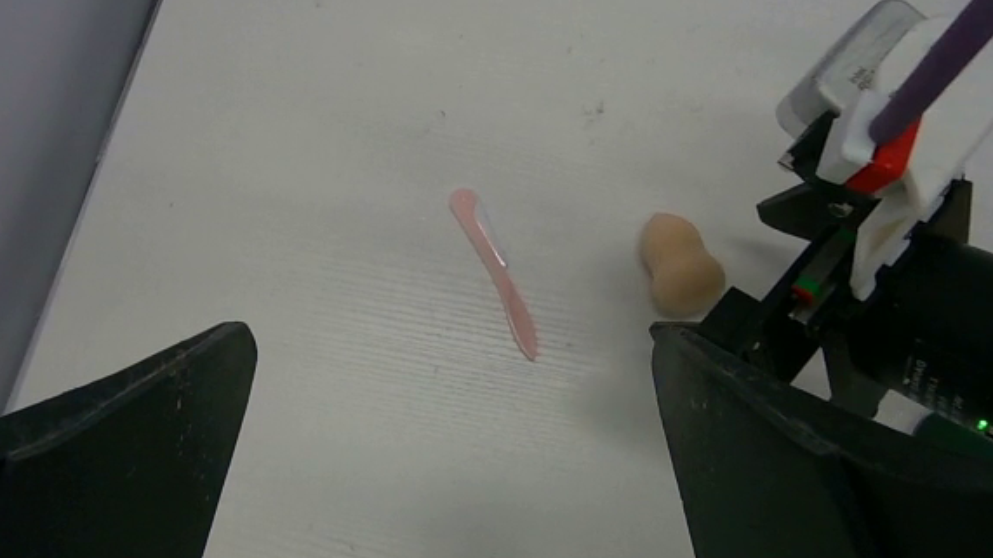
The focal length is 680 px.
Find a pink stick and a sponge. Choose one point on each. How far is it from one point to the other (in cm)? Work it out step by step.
Pink stick: at (494, 273), depth ≈ 38.4 cm
Sponge: at (680, 270), depth ≈ 35.3 cm
Offset across the image ≈ 9.6 cm
Depth offset = 38.4 - 35.3 = 3.1 cm
Distance = sqrt(offset across the image^2 + depth offset^2) = sqrt(9.6^2 + 3.1^2) = 10.1 cm
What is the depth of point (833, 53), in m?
0.189
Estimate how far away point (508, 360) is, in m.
0.372
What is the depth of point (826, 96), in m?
0.187
